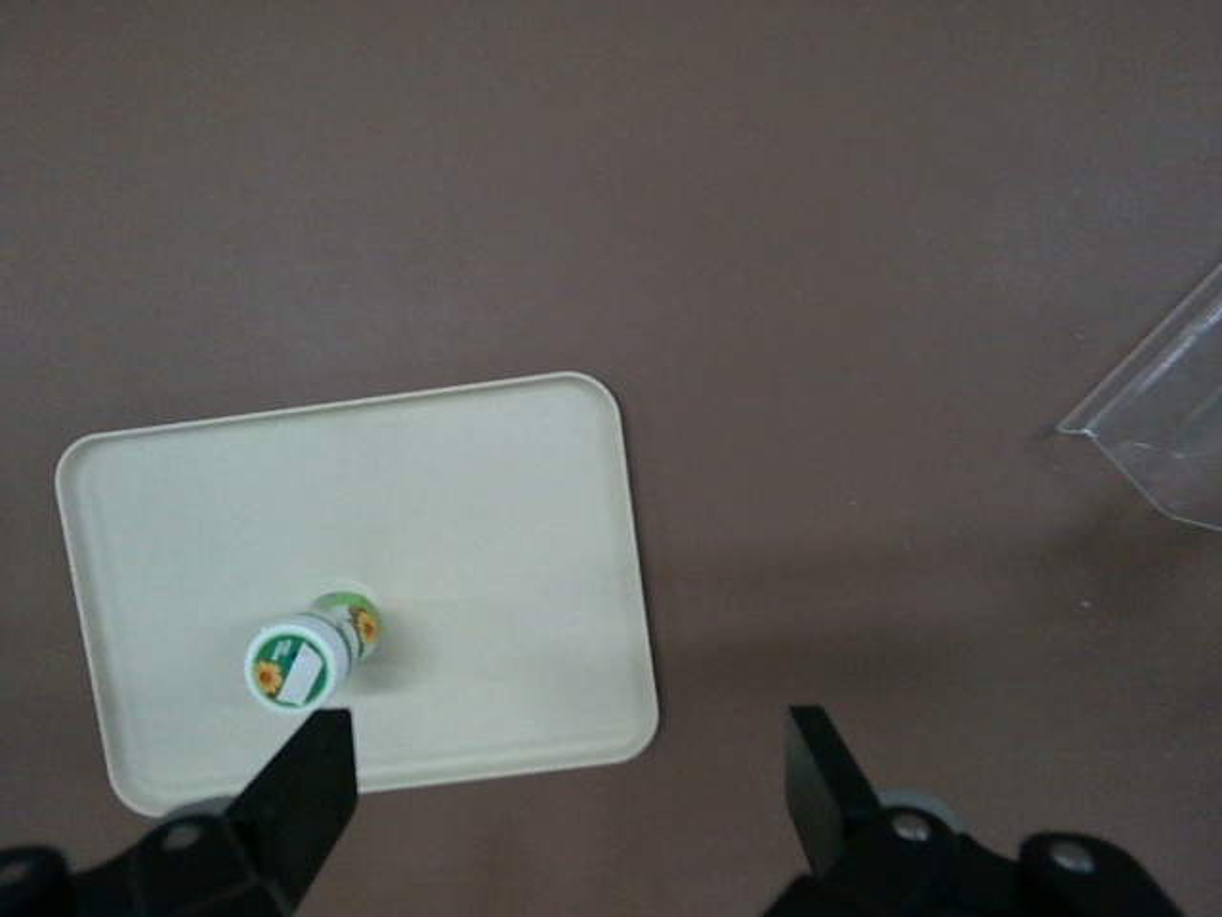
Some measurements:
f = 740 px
If this photo were printed on thin paper and viewed from the printed side, on which side would the gum bottle at pixel <300, 658> be: right or left?
Answer: left
Suppose the image is mirrored so that its top and bottom trade places. Is the gum bottle at pixel <300, 658> then on the left or right side?
Answer: left
